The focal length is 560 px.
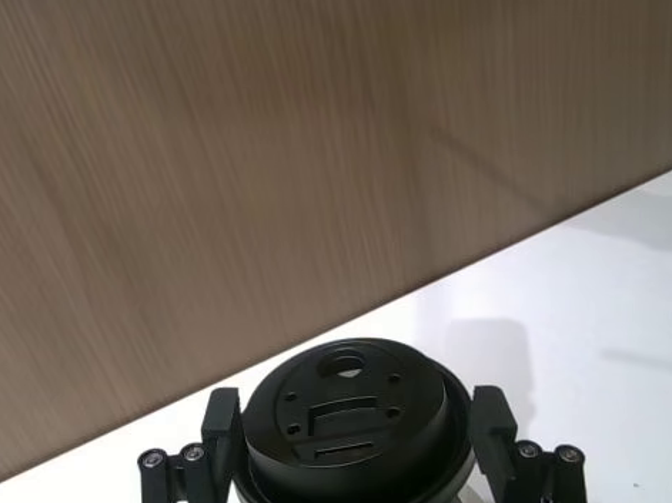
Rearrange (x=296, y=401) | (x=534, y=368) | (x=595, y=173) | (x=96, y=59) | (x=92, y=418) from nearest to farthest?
(x=296, y=401) → (x=96, y=59) → (x=534, y=368) → (x=92, y=418) → (x=595, y=173)

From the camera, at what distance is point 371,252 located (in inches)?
16.74

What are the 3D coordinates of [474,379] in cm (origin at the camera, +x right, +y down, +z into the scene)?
(8.6, 8.0, 34.6)

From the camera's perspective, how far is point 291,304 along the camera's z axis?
0.408 meters

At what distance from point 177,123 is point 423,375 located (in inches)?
9.09

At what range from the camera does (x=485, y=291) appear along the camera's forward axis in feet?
1.407

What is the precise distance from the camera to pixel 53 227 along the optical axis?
0.322 metres

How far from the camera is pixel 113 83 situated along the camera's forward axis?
1.023 ft

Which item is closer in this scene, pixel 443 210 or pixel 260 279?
pixel 260 279

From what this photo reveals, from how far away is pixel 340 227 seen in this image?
15.96 inches

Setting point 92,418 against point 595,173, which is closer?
point 92,418

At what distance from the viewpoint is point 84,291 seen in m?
0.341

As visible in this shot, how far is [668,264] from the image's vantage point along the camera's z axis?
40.8 centimetres

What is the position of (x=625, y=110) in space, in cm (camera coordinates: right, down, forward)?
(25.2, -12.2, 49.5)

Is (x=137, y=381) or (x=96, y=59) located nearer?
(x=96, y=59)

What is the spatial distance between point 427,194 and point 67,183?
0.247 m

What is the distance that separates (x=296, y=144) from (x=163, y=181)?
88 millimetres

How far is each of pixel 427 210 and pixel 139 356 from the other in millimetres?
235

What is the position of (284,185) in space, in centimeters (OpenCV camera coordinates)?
(-3.4, -4.3, 37.6)

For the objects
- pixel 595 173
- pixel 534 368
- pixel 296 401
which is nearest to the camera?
pixel 296 401

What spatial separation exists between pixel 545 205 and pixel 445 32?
0.598ft

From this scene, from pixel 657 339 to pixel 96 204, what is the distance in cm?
34.4

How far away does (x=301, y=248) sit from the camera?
39.7cm
